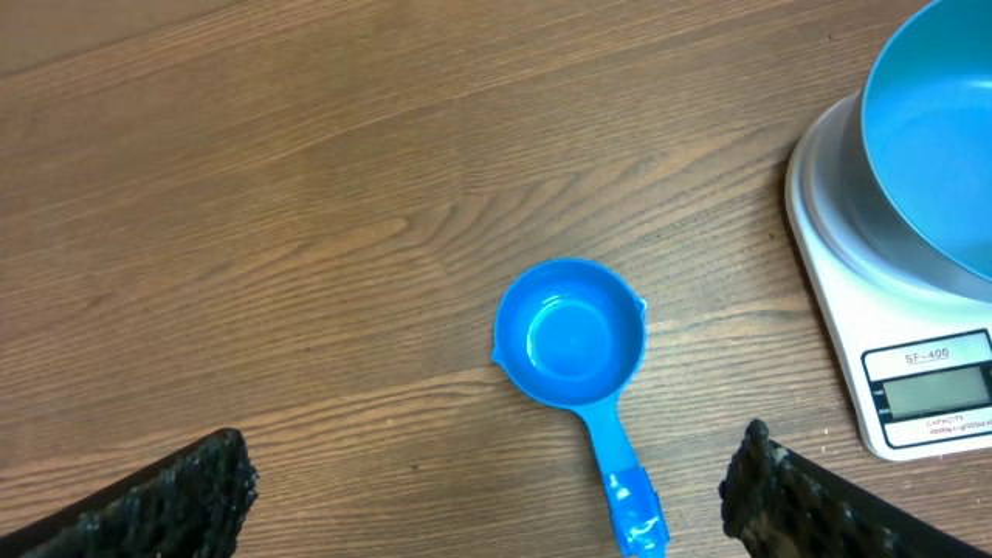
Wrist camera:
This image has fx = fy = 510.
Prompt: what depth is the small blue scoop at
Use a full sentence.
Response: From the lens, the small blue scoop is about 33.3 cm away.

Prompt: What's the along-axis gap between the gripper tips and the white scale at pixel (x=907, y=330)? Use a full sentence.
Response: For the fingertips to be even with the white scale, the arm must advance 17.3 cm.

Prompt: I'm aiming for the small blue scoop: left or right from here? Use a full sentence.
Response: From the hand's current position, the small blue scoop is to the right.

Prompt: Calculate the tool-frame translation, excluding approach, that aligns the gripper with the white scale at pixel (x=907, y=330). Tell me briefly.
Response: Shift 23.5 cm right and 7.9 cm down.

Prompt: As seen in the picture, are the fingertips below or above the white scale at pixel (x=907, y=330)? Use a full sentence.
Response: The fingertips appear below the white scale at pixel (x=907, y=330) in the picture.

